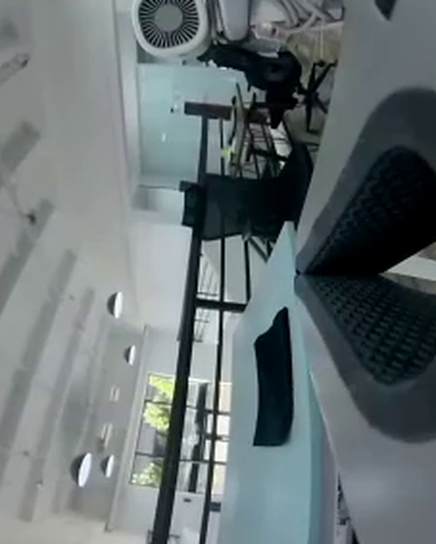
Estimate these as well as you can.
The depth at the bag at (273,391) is 2.6 feet.
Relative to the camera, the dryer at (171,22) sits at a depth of 0.7 feet.
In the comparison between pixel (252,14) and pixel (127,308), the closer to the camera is pixel (252,14).
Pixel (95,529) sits 17.1 feet from the camera.
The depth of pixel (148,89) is 17.5 feet.
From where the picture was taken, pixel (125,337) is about 23.3 feet away.
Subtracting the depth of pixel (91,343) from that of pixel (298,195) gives -16.6 feet.
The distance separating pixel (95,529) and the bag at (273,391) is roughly 26.3 feet.
